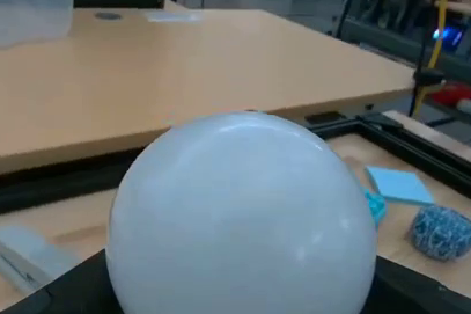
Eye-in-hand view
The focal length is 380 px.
How far laterally do the gripper fingers have to travel to be aligned with the small patterned ball at (446, 233)? Reply in plain English.
=> Approximately 9.9 in to the right.
Where does the lightbulb lie vertically with respect to the gripper's line of approach, according to the wrist camera? Reply in plain English.
=> 0.9 in up relative to the gripper axis.
Given the gripper's current pointing direction, how far ahead of the fingertips is the small patterned ball at (446, 233)? Reply in plain English.
=> 10.2 in more.
